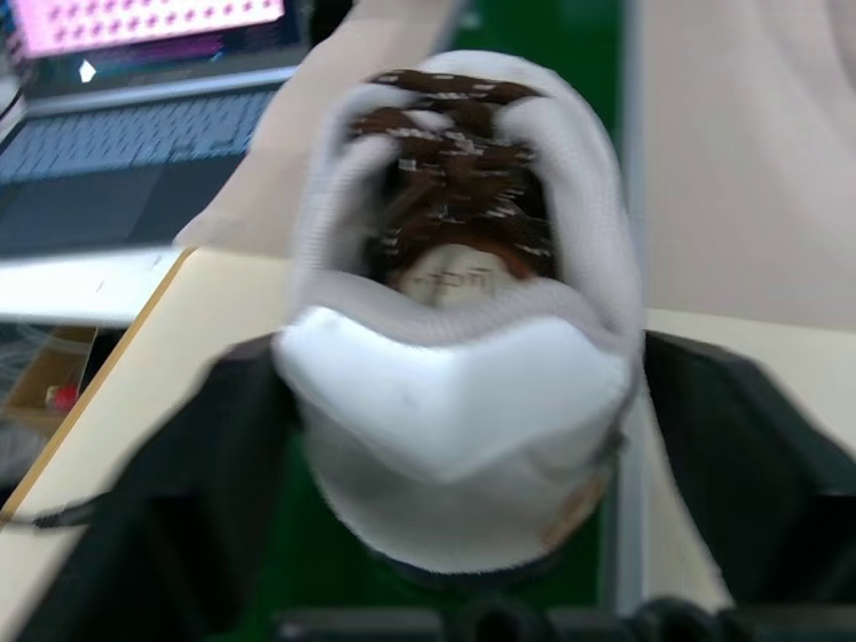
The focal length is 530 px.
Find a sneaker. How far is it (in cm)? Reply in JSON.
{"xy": [459, 344], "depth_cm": 6.9}
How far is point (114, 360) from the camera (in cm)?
23.2
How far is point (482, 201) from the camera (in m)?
0.097
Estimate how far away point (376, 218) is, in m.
0.100
